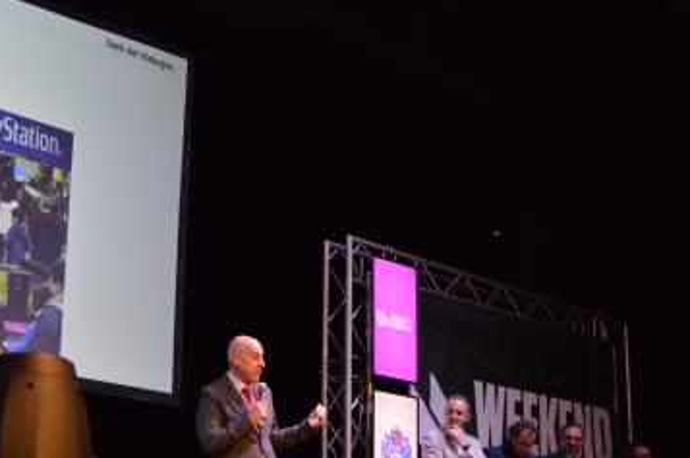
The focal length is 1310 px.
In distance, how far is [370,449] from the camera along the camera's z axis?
8.00m

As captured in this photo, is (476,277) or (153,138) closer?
(153,138)

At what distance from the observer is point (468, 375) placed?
9070mm

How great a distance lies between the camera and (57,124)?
270 inches

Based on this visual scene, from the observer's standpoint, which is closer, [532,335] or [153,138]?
[153,138]

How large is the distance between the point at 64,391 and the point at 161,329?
5009 mm

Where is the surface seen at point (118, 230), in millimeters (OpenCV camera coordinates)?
(-1218, 12, 7055)

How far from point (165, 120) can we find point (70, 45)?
70 centimetres

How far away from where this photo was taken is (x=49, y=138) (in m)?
6.82

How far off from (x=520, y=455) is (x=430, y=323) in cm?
112

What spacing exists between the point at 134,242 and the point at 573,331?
4.26 metres

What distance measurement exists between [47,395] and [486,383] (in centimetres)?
726

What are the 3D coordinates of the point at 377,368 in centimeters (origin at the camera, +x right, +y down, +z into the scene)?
(21, 88, 824)

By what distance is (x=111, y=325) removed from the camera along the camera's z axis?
6.90 meters

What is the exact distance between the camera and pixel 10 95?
668 cm

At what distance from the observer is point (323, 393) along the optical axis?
7.73 m

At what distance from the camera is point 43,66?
22.5 feet

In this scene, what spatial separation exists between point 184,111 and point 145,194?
61 cm

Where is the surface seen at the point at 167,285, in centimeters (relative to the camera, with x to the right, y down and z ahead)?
(-99, 31, 725)

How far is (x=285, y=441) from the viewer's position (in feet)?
17.6
